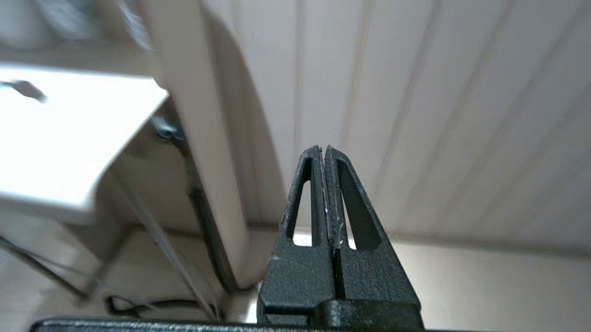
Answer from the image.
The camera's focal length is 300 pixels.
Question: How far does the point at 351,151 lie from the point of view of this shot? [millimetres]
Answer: ~855 millimetres.

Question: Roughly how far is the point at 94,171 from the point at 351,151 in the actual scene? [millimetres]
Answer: ~641 millimetres.

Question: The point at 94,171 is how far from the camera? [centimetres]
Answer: ~35.8 centimetres.

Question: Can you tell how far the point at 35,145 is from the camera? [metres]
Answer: ~0.384 metres.

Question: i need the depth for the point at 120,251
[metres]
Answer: ~1.192 metres.

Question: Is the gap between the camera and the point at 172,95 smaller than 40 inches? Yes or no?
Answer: Yes.

